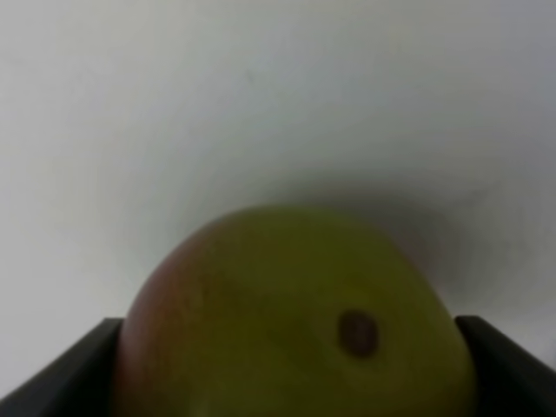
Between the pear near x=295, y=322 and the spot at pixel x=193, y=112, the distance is 6.1 centimetres.
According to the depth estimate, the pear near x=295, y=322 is 9.0 centimetres from the camera.
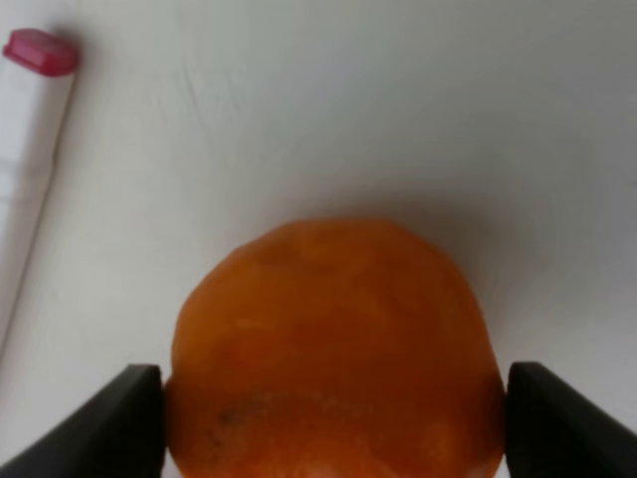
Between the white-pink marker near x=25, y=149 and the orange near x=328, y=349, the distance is 9.0 centimetres.
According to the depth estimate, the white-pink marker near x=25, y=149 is 14.3 centimetres from the camera.
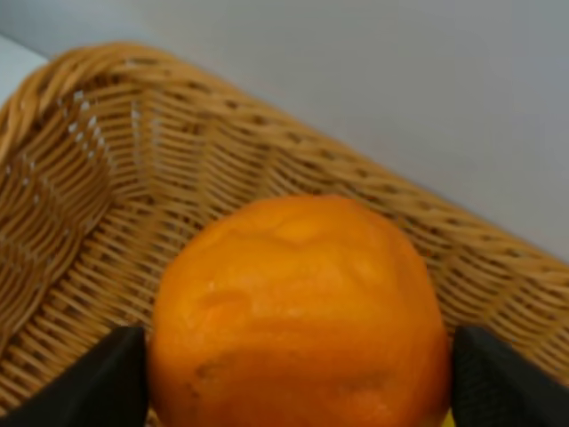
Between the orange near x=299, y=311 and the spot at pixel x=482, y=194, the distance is 13.3 centimetres.
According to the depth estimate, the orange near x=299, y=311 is 9.4 centimetres from the camera.
